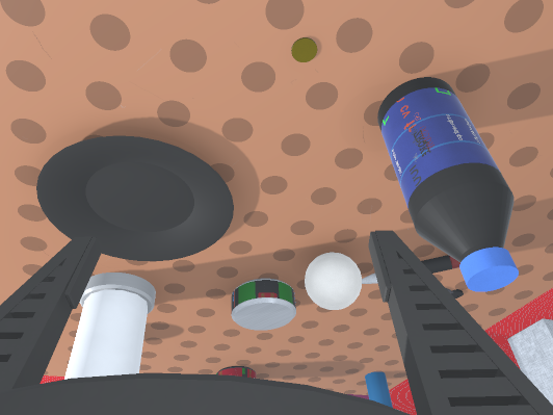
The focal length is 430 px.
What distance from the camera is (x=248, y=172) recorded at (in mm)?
412

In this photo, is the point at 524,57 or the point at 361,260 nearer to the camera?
the point at 524,57

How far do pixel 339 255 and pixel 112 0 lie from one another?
1.112 ft

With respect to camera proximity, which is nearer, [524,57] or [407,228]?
[524,57]

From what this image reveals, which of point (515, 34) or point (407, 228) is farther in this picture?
point (407, 228)

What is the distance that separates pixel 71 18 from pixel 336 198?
0.921 ft

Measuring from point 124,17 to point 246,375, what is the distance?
63.7 cm

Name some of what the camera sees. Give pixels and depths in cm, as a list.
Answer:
- can (263, 304): 53.7 cm
- coin (304, 50): 31.9 cm
- key (456, 292): 61.4 cm
- ball (333, 281): 47.7 cm
- plate (135, 198): 42.3 cm
- bottle (449, 180): 27.6 cm

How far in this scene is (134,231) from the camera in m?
0.46

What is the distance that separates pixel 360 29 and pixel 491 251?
0.580 feet

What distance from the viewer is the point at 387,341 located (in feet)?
2.42

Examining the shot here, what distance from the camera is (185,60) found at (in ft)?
1.05

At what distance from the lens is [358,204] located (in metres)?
0.46

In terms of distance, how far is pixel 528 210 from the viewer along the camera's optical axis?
0.49 metres

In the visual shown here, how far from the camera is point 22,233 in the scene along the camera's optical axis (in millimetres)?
458

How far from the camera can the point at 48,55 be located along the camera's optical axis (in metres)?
0.31

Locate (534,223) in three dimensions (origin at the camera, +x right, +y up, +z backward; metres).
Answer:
(0.302, -0.018, -0.506)

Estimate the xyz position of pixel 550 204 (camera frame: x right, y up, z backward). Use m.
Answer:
(0.304, 0.003, -0.481)
